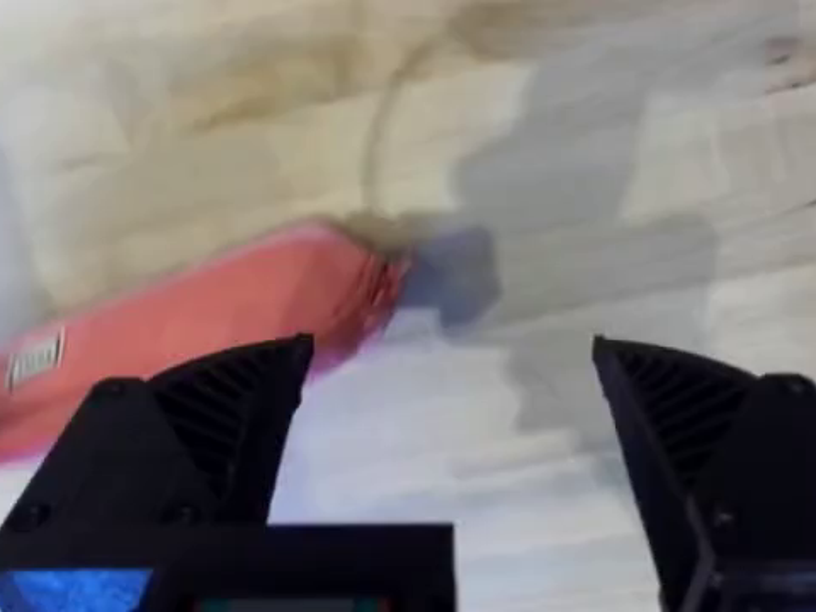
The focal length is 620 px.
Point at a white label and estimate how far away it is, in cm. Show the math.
Position in the image: (36, 357)
Opposite edges: (7, 372), (62, 346)
Apparent size = √((62 - 7)² + (372 - 346)²) = 61 px
True size ≈ 3.1 cm
Distance = focal length · true size / apparent size = 620 · 3.1 / 61 = 31.5 cm
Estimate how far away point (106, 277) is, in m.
0.349
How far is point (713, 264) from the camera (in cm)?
33.5
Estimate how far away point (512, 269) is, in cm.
33.9
